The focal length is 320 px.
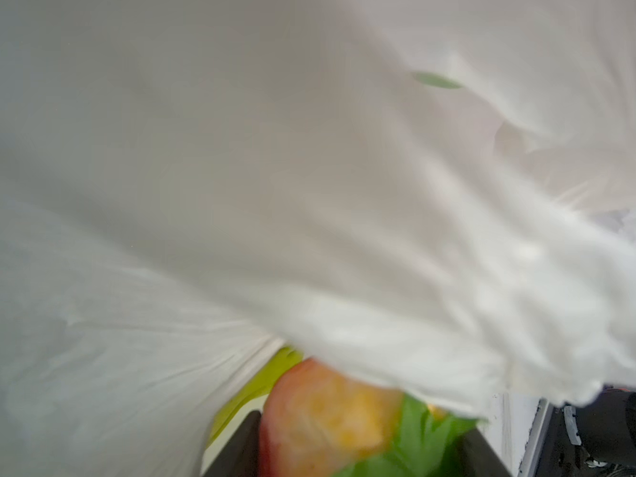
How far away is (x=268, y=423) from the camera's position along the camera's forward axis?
78 millimetres

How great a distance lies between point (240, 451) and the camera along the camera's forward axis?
0.079 m

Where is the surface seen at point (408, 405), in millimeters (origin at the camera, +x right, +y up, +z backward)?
(21, -36, -71)

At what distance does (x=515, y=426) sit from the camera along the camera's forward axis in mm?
293

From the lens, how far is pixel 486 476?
64 millimetres

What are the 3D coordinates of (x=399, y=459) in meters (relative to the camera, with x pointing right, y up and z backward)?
(0.017, -0.044, -0.065)

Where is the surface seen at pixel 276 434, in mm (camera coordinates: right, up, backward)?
(-9, -42, -74)

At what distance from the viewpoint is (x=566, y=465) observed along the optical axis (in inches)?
11.36

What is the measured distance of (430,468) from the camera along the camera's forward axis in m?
0.066

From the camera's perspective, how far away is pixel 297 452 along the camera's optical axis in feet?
0.229

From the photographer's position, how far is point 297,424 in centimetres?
7.2

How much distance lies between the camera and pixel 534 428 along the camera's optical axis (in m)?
0.304
